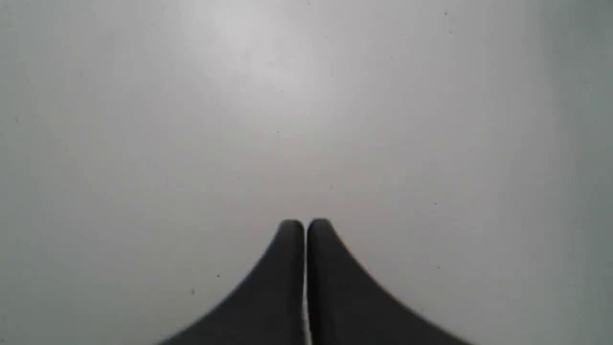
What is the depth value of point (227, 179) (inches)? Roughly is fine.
I'd estimate 9 inches.
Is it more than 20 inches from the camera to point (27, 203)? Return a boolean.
False
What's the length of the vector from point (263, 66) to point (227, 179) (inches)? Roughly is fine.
Estimated: 3 inches.
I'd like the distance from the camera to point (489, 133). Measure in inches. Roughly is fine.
The camera is 11 inches from point (489, 133).
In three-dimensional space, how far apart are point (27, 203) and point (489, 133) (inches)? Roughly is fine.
Best guess: 10 inches.
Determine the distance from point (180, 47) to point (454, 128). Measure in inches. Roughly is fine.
My estimate is 7 inches.
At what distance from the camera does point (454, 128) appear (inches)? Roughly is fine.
10 inches or so.
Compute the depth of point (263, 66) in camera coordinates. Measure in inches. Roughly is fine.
Maybe 10 inches.
